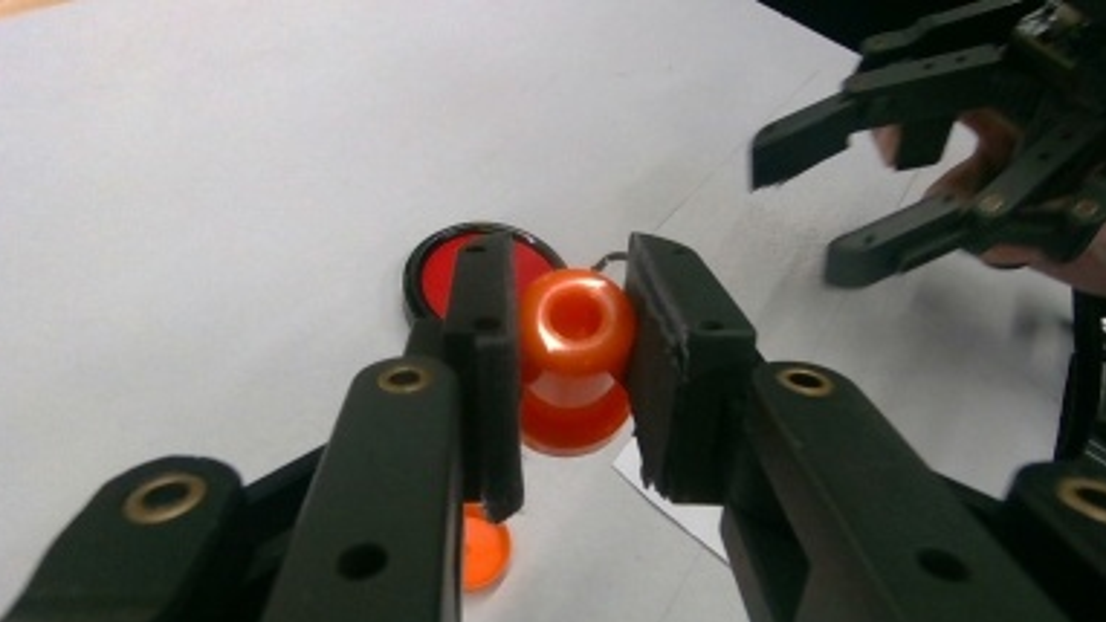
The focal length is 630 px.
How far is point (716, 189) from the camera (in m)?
0.337
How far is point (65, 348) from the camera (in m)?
0.205
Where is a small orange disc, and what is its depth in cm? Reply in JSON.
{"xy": [493, 556], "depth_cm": 19.1}
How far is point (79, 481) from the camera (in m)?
0.182
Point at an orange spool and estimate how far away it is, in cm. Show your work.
Pixel: (574, 311)
Endpoints: (577, 270), (577, 452)
Span in pixels = 452 − 270 = 182 px
Real span ≈ 3.1 cm
Distance = focal length × real span / span in pixels = 630 × 3.1 / 182 = 10.7 cm
